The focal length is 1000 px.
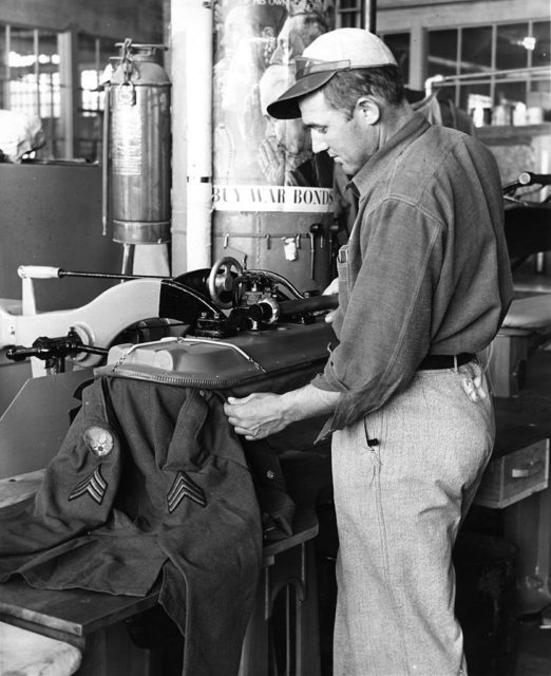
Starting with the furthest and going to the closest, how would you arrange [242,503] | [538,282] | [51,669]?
[538,282] > [242,503] > [51,669]

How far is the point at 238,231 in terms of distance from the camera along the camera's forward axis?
3693 mm

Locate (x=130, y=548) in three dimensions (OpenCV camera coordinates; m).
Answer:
(-0.29, 0.42, 2.00)

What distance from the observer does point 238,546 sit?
2.02 metres

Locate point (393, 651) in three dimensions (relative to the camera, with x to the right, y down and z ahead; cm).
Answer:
(25, 67, 213)

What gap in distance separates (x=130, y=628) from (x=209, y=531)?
0.40 m

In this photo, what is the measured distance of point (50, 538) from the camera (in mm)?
2023

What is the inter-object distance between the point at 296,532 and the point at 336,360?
1.53 feet

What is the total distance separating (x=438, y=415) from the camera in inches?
81.6

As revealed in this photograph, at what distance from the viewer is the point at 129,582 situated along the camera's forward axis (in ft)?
6.22

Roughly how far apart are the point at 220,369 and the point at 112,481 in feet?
1.15

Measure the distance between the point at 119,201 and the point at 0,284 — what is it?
603 mm

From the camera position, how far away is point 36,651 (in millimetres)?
1761

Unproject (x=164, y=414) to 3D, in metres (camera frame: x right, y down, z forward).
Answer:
(-0.24, 0.17, 2.16)

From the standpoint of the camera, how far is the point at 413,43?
10891 mm

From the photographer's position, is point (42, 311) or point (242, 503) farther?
point (42, 311)

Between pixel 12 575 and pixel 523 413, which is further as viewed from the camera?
pixel 523 413

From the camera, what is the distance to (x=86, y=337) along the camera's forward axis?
3074 millimetres

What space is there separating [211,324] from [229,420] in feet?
1.20

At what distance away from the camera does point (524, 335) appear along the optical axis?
380cm

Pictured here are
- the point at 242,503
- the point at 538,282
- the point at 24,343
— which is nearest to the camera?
the point at 242,503

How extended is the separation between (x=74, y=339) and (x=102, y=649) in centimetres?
121

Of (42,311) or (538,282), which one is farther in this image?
(538,282)
